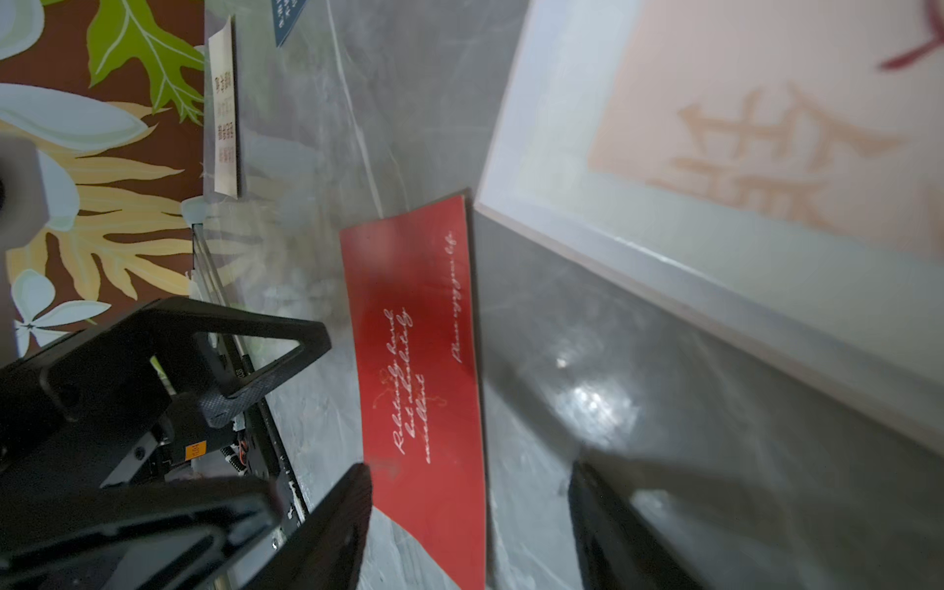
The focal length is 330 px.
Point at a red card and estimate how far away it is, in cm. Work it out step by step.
Location: (404, 254)
Edge pixels: (402, 215), (426, 551)
Apparent span = √((426 − 402)² + (551 − 215)²) = 337 px
Physical span ≈ 14.5 cm
Distance = focal length × physical span ÷ apparent span = 330 × 14.5 ÷ 337 = 14.2 cm
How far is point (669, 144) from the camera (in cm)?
7.3
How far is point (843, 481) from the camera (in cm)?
6.1
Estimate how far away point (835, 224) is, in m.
0.057
